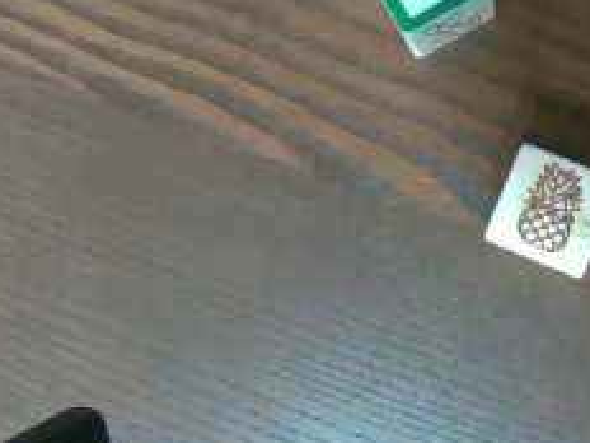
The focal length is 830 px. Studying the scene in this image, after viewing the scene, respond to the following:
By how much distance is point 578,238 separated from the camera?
0.722 feet

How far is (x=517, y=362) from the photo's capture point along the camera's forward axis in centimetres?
25.2

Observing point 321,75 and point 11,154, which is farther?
point 11,154

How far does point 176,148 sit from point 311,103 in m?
0.046

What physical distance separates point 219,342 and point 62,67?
105 mm

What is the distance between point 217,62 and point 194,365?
3.83 inches

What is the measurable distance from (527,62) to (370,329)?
0.324ft

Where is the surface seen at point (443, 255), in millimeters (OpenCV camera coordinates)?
(47, 11, 260)

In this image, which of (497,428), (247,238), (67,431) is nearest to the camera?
(67,431)

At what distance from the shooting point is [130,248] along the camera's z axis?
0.287 meters

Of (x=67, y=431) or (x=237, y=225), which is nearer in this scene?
(x=67, y=431)

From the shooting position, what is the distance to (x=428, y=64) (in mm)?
264

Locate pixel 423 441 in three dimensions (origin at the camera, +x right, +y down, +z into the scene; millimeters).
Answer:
(40, 68, 259)

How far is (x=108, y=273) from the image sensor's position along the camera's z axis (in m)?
0.288

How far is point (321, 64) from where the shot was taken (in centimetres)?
27.3

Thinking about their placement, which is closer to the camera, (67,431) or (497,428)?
(67,431)

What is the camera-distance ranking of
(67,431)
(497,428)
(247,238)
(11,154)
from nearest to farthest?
(67,431), (497,428), (247,238), (11,154)

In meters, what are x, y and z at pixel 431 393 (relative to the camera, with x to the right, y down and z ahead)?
(0.042, 0.054, 0.259)

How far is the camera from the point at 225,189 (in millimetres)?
280

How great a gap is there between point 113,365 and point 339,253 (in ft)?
0.262

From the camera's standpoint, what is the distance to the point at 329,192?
27.1cm

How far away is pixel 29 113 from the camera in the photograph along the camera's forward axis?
299 millimetres

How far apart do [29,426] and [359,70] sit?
0.153 meters
